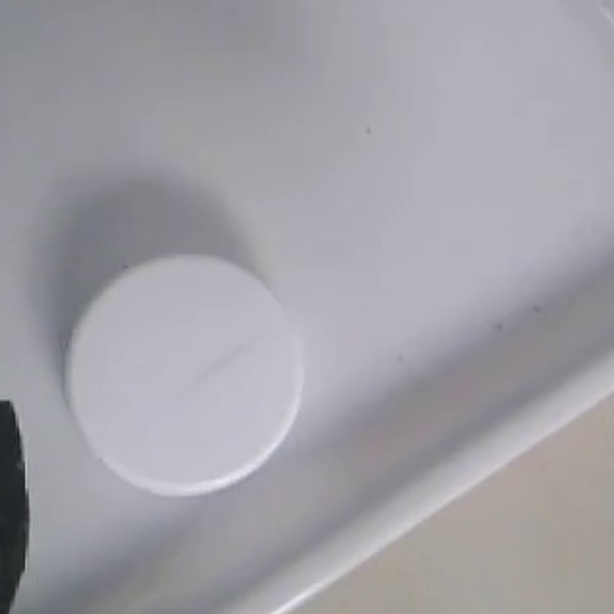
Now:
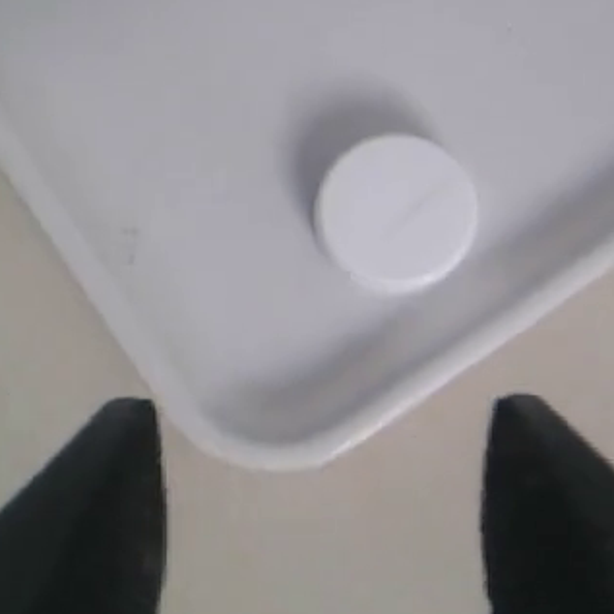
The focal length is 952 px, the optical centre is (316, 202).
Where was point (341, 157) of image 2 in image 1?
[114, 284]
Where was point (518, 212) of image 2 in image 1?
[362, 383]
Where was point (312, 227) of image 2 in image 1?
[61, 384]
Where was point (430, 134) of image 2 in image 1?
[245, 256]
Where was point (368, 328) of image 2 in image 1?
[127, 549]
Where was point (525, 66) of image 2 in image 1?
[388, 181]
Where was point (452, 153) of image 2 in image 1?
[278, 291]
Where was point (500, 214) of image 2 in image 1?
[338, 384]
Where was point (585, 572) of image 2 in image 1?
on the gripper
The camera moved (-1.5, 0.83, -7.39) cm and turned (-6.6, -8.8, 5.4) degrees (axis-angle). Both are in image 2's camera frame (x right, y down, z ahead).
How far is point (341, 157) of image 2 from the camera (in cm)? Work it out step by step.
In image 1: (114, 284)
Lens distortion: small
Without the rotation = (114, 284) rotated by (6.6, 8.8, -5.4) degrees = (267, 185)
Disparity in x = 267 - 341 = -74 px
Pixels from centre = 267 - 316 = -49 px
Depth = (focal length × move right - pixels from centre × move ahead) / disparity = (952 × (-1.5) - (-49) × (-7.39)) / (-74) = (-1428 - 362.11) / (-74) = -1790.11 / (-74) = 24.2 cm
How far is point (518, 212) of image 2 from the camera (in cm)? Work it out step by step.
In image 1: (362, 383)
Lens distortion: small
Without the rotation = (362, 383) rotated by (6.6, 8.8, -5.4) degrees = (521, 262)
Disparity in y = 262 - 212 = 50 px
Pixels from centre = 262 - 202 = 60 px
Depth = (focal length × move down - pixels from centre × move ahead) / disparity = (952 × 0.83 - 60 × (-7.39)) / 50 = (790.16 - (-443.4)) / 50 = 1233.56 / 50 = 24.7 cm
